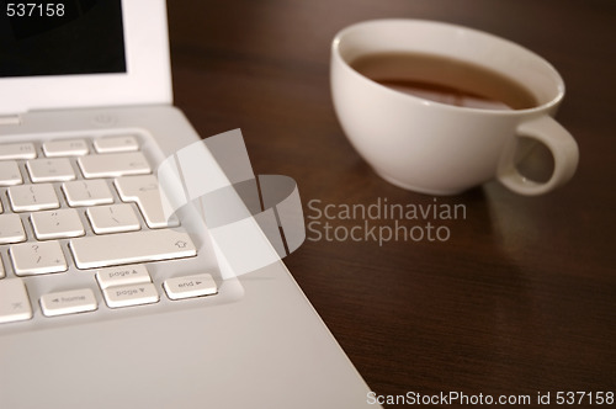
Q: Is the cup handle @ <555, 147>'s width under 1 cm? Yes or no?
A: No
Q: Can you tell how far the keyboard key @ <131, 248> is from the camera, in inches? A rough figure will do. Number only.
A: 15
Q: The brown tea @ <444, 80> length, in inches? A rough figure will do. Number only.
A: 3
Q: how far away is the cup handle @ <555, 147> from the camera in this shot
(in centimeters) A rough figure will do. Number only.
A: 44
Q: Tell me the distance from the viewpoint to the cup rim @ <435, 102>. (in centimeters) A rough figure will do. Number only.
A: 44
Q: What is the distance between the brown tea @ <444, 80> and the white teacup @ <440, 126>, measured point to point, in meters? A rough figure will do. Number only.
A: 0.05
